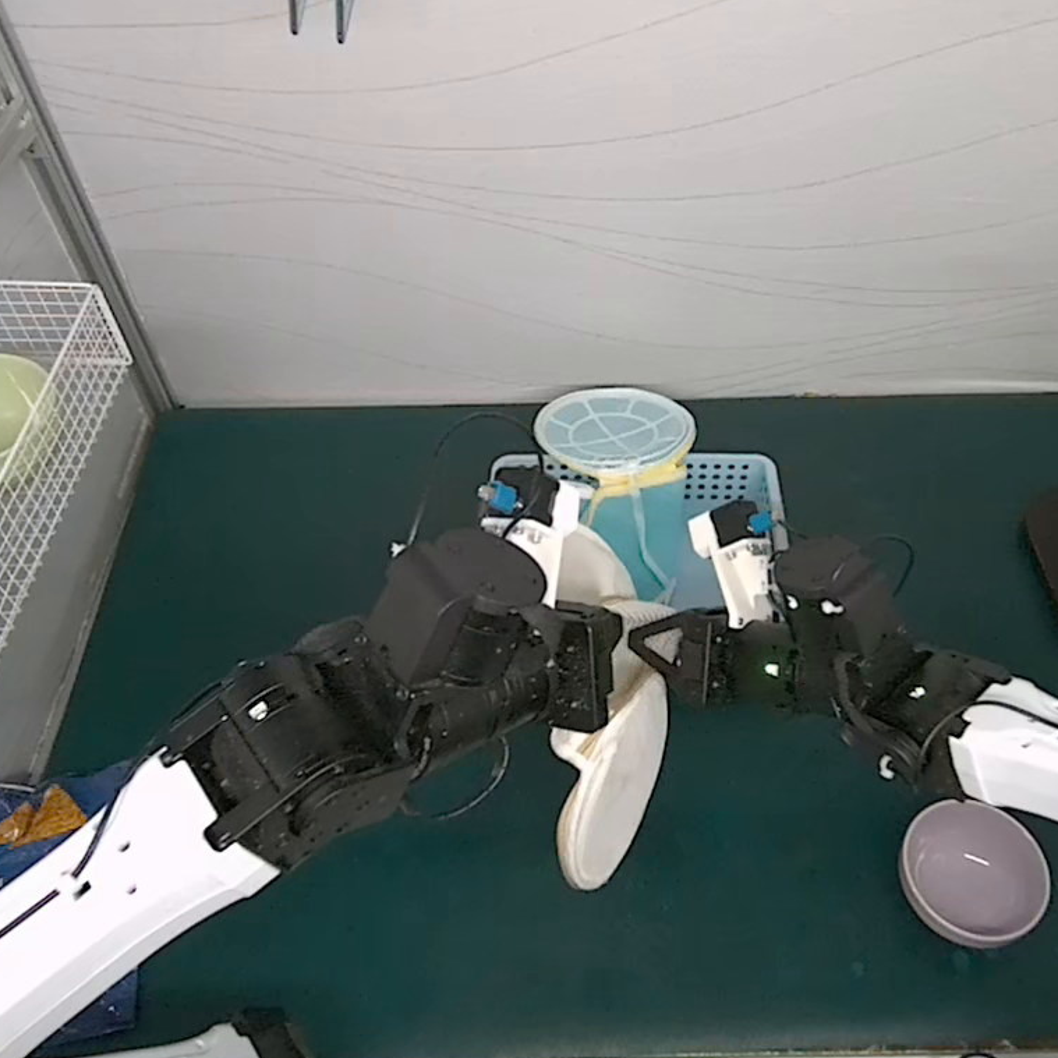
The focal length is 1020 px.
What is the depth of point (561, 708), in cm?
57.2
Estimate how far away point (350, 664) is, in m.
0.485
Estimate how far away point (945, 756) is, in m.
0.601
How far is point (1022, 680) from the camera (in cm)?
61.0
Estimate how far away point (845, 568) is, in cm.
64.5
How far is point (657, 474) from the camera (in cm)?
103.9
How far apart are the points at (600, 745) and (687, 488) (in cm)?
46.5
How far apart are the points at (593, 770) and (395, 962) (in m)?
0.315
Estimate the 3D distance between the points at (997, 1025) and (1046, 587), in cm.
42.3
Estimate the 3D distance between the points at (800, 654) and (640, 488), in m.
0.397
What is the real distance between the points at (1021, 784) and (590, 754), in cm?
26.3
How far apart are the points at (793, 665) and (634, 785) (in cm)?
15.2
